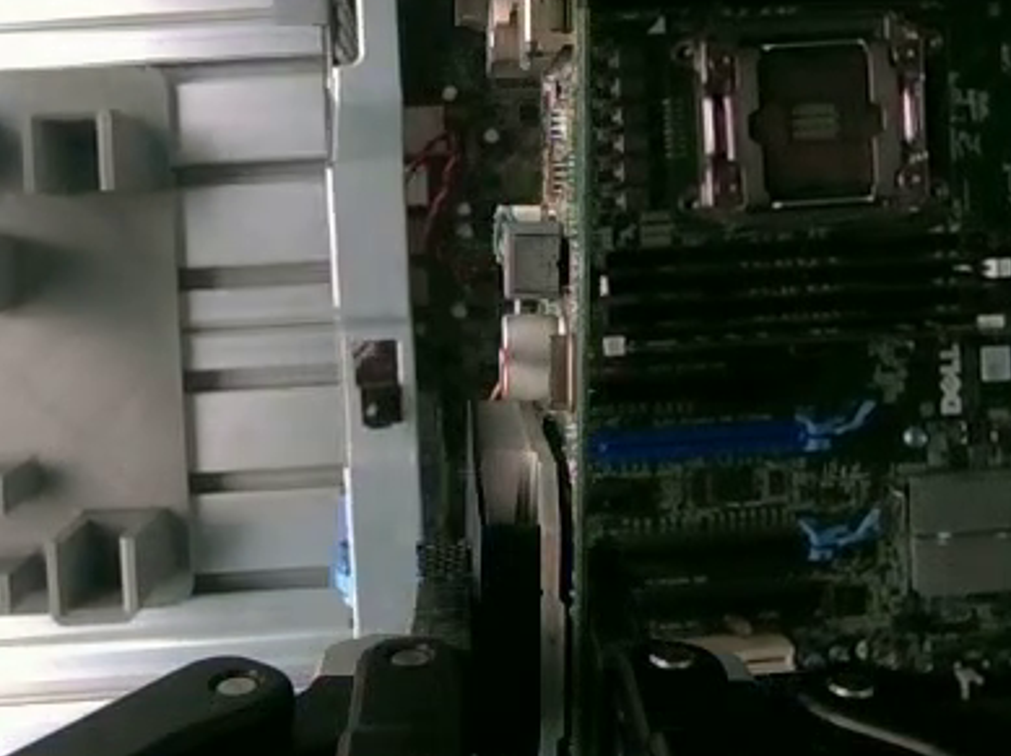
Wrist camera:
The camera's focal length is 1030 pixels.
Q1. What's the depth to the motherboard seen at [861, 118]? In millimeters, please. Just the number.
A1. 381

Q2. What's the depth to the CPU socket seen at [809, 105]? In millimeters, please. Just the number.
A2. 380

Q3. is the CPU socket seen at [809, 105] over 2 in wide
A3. yes

